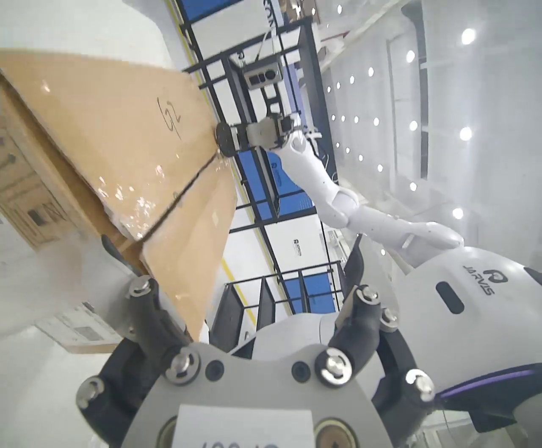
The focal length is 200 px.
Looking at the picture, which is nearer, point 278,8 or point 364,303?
point 364,303

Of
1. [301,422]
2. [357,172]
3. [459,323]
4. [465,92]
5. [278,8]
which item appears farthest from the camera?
[357,172]

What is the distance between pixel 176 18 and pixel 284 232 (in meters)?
3.21

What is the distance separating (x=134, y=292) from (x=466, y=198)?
567.7 cm

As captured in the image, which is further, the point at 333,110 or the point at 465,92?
the point at 333,110

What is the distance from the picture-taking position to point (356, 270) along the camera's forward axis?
0.338 feet

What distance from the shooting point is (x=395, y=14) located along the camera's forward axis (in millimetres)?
3674

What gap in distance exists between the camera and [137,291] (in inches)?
3.13

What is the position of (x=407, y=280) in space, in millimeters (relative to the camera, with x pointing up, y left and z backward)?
(-116, -328, -434)

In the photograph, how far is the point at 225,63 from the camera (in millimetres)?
801

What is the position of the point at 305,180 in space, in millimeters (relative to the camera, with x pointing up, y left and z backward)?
(124, -123, -532)

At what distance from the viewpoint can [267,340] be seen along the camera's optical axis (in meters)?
0.54

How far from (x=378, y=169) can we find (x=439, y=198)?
1.70 metres

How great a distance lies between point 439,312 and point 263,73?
51.3cm

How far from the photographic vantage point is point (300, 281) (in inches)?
67.49

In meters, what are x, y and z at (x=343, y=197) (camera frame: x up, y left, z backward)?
(0.087, -0.242, -0.579)

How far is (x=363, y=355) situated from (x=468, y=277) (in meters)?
0.42

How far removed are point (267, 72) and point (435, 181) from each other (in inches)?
221.87

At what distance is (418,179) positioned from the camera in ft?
15.31

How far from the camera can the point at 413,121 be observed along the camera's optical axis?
14.019ft

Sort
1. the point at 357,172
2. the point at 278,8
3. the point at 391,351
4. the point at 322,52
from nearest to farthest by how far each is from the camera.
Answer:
the point at 391,351 → the point at 278,8 → the point at 322,52 → the point at 357,172

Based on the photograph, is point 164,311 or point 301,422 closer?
point 301,422

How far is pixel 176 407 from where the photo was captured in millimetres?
52
